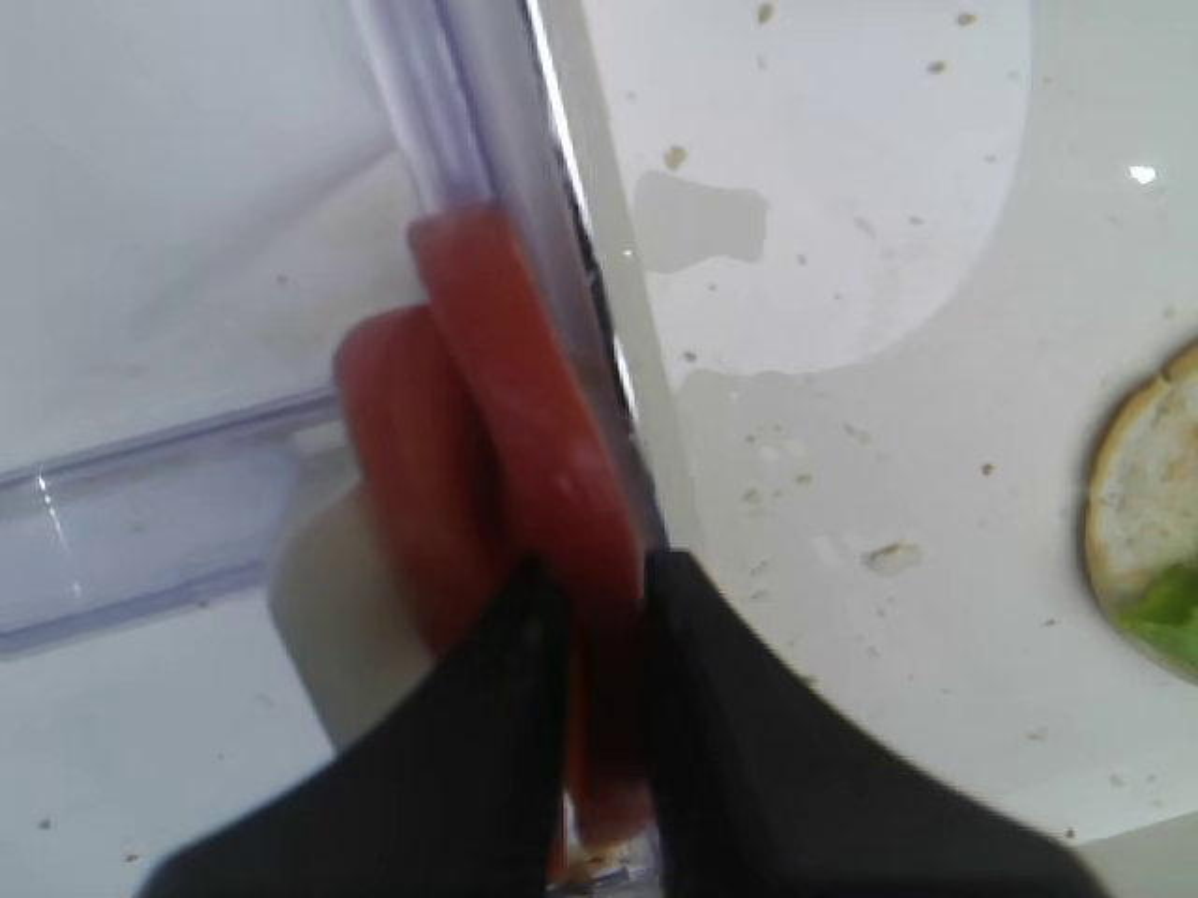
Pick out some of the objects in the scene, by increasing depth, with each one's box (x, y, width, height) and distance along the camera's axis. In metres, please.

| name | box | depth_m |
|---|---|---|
| clear plastic tray | [0, 0, 608, 653] | 0.145 |
| white plate | [586, 0, 612, 844] | 0.162 |
| round cracker | [1084, 342, 114, 337] | 0.179 |

